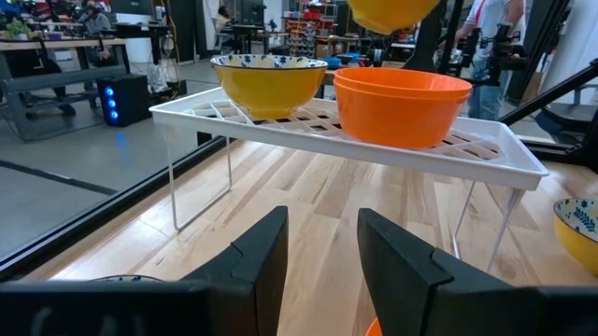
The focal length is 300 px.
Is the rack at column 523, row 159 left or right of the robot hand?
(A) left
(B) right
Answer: B
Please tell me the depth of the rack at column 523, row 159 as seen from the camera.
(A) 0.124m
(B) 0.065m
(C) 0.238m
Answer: C
